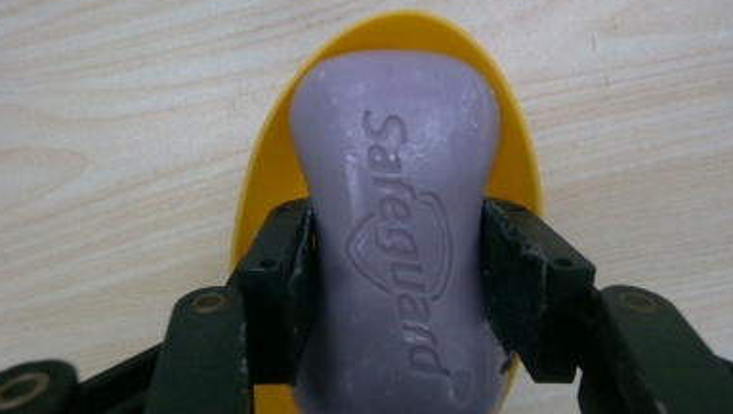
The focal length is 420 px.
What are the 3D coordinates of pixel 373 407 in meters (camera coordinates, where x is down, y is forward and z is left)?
(0.040, 0.083, -0.001)

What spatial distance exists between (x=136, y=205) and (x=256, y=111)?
5.9cm

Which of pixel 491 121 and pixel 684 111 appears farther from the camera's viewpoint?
pixel 684 111

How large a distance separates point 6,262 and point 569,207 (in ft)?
0.72

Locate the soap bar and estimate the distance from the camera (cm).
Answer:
[397, 229], 8.5 cm

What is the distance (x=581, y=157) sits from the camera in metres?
0.15

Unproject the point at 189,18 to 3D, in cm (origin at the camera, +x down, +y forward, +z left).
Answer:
(-7.0, 15.2, 6.6)

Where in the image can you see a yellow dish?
(266, 172)

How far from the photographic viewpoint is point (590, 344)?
0.224 feet

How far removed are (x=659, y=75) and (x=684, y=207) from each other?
5.0cm

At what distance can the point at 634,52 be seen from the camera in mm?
150

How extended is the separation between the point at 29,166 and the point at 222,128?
78 mm

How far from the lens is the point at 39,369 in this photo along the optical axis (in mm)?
56

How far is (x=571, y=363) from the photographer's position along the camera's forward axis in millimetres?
73

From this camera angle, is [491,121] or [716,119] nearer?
[491,121]

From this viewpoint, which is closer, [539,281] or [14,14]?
[539,281]

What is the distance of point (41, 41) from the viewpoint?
15.4 centimetres

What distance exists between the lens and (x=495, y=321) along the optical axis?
88 millimetres

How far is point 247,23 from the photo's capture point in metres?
0.15
